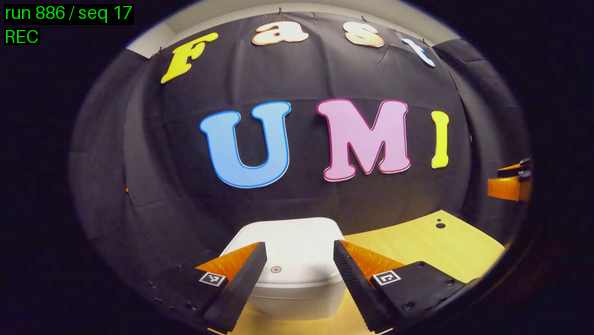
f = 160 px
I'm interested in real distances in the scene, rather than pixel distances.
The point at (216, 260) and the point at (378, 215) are 26.6 inches apart.
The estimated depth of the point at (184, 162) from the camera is 20.8 inches.
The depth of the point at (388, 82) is 17.2 inches.
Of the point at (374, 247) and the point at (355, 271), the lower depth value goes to the point at (355, 271).
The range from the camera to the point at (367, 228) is 24.3 inches.
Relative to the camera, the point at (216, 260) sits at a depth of 3.6 inches.
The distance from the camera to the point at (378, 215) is 23.2 inches.
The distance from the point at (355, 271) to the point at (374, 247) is 23.2 inches.
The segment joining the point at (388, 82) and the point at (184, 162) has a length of 35.5 inches.
